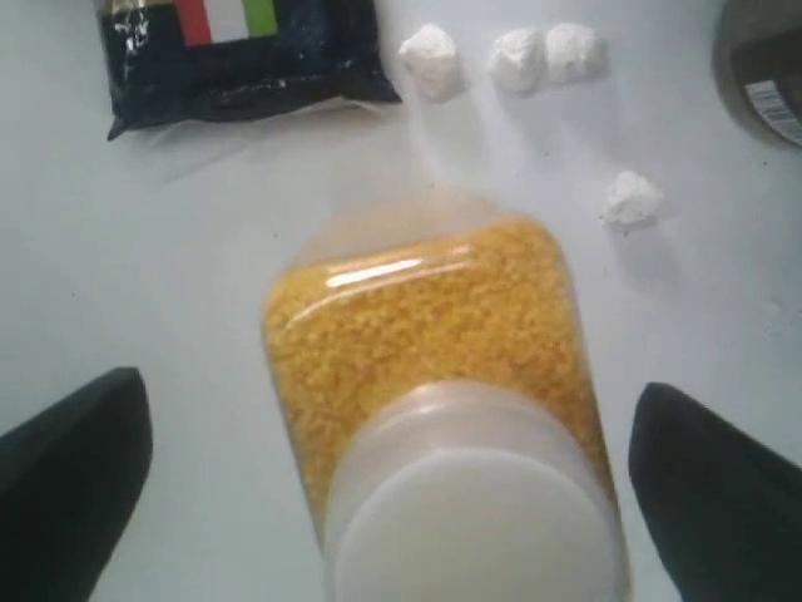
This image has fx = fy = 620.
To aim at the can, where should the TCP go, across and up or down? Give it in centimeters. Answer in JSON. Use signs: + is left and up.
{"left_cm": -11.5, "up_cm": 6.5}
Which way to the spaghetti pack from the tool tip, left or right? Answer in JSON.
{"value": "left"}
How much more must the gripper move forward for its fingers to be level with the spaghetti pack? Give it in centimeters. Answer in JSON.
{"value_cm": 11.8}
Along the gripper's pointing direction, would the can lie beyond a 20 cm advance? Answer in JSON.
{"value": false}
